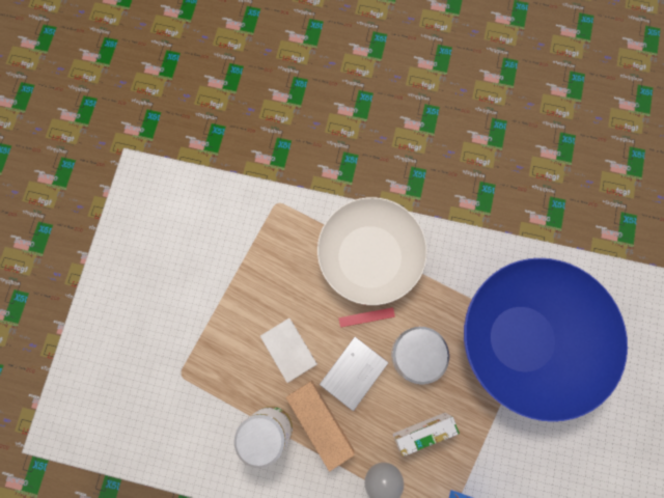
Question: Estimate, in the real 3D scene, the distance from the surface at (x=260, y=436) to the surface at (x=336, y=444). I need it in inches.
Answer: 5

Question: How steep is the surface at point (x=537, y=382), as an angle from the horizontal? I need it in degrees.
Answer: 43

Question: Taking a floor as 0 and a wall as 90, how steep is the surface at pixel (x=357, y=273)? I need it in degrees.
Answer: 0

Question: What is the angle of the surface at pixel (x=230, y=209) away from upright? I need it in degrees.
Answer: 90

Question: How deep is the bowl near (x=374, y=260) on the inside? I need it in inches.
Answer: 2

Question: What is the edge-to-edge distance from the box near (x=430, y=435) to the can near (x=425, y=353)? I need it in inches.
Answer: 2

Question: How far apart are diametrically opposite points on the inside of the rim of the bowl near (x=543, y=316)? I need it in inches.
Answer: 9

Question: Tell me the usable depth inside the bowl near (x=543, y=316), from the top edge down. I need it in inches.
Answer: 4

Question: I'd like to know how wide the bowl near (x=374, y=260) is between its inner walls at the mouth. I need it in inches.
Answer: 6

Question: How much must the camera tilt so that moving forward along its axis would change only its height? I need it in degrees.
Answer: 11

